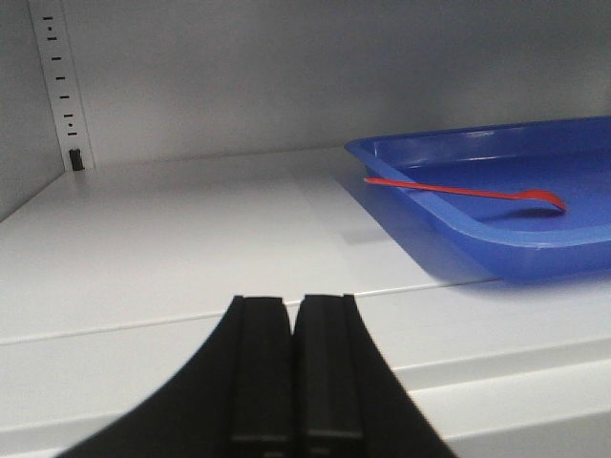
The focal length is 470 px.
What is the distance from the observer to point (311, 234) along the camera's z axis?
1.002 ft

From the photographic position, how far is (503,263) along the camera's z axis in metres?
0.21

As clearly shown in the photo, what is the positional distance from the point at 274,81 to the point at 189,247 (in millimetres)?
299

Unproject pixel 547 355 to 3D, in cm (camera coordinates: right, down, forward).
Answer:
(9.4, 5.5, 17.8)

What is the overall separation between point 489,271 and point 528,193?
101 millimetres

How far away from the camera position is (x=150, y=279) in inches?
10.14

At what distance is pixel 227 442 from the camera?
0.07 m

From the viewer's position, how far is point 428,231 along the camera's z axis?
29.1cm

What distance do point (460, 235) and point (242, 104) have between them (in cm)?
36.3

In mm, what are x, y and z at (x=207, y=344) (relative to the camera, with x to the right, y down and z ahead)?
(-17, 27, 91)

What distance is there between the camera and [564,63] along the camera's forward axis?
1.930 feet

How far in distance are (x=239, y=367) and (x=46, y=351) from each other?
5.92 inches

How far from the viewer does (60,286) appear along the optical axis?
0.835 feet

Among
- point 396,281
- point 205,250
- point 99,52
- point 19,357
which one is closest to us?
point 19,357

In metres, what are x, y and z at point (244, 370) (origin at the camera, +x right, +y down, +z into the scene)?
(-0.009, 0.030, 0.085)

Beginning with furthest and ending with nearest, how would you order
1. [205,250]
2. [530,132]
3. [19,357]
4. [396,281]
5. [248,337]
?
[530,132] > [205,250] > [396,281] > [19,357] > [248,337]

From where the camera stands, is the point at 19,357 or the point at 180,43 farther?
the point at 180,43

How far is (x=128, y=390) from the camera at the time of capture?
0.17 m

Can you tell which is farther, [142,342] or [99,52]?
[99,52]

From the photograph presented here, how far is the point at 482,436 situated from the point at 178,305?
5.62 inches

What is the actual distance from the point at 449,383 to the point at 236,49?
1.452 ft

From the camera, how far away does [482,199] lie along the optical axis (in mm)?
340

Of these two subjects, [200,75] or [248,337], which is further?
[200,75]
